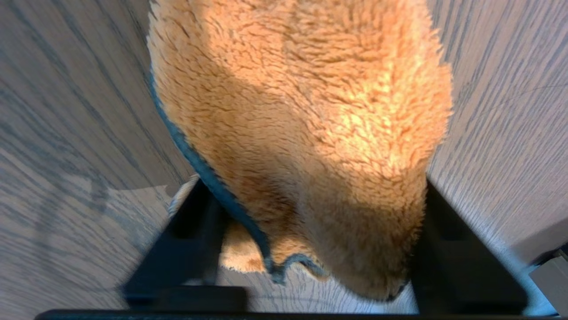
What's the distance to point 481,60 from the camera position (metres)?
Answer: Roughly 0.118 metres from the viewpoint.
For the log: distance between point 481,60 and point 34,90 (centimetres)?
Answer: It's about 16.3 centimetres.
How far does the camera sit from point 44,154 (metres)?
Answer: Somewhere near 0.104 metres.
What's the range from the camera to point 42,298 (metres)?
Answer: Close to 0.178 metres.
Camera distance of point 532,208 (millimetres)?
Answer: Point 532,208 sits about 250 millimetres away.
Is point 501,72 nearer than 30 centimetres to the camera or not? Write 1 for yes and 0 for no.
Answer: 1
